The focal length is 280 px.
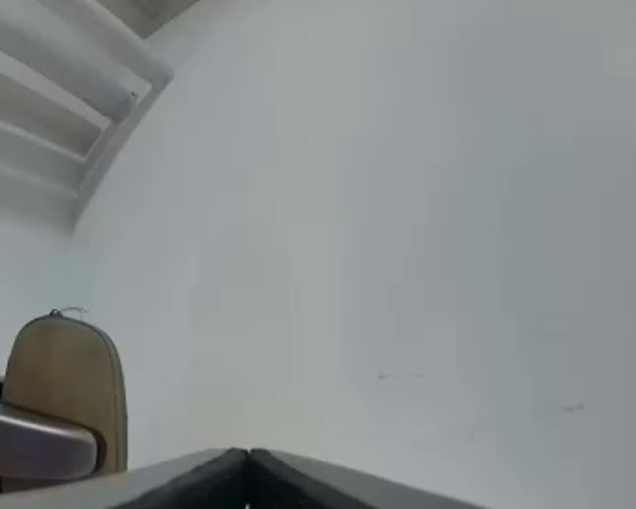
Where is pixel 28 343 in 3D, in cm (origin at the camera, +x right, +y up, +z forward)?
(-16.1, -4.4, 9.8)

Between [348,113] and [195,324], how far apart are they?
551 mm

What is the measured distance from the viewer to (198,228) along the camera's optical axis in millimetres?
611

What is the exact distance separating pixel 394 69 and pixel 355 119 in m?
0.160

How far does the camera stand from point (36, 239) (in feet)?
2.214

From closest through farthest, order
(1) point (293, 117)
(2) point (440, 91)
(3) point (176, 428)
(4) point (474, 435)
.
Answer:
1. (4) point (474, 435)
2. (3) point (176, 428)
3. (2) point (440, 91)
4. (1) point (293, 117)

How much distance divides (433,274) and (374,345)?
145mm

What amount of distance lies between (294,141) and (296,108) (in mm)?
95

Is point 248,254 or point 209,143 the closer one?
point 248,254

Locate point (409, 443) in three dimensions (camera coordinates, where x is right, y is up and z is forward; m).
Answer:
(0.155, -0.278, 0.371)

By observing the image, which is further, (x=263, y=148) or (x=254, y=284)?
(x=263, y=148)

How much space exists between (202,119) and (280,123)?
25.9 cm

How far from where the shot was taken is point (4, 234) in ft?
1.866

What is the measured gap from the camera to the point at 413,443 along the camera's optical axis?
36.9cm

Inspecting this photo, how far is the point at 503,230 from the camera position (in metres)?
0.436

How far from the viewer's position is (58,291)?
0.712m

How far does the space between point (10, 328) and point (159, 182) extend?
0.687 meters

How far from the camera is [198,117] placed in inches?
28.62

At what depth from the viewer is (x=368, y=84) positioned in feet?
1.934

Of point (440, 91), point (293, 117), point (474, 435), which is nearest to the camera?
point (474, 435)

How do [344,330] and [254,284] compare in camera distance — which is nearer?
[344,330]

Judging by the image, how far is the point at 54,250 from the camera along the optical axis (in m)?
0.734

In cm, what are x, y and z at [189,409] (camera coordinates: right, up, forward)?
(-26.3, -32.6, 48.2)
